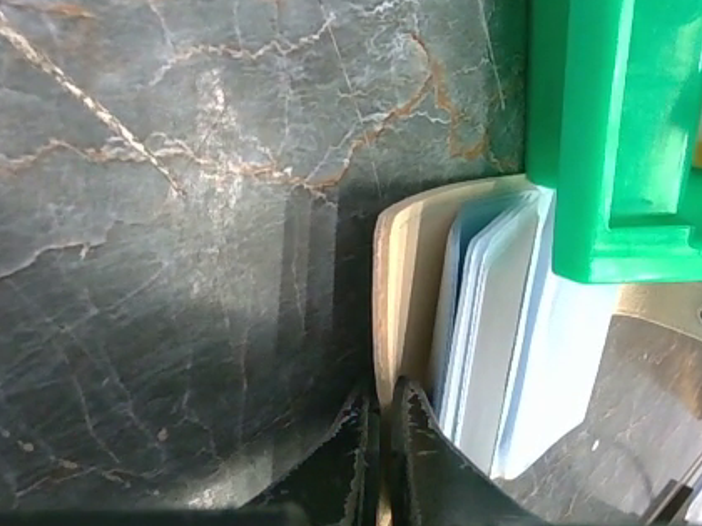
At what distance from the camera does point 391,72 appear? The depth is 12.7 centimeters.
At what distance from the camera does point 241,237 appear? The depth is 11.2 centimeters.
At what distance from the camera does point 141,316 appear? The depth is 10.1 centimeters.
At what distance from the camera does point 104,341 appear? The depth is 9.8 centimeters.
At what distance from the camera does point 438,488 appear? The depth is 8.3 centimeters.
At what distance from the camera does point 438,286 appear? The depth is 14.6 centimeters.
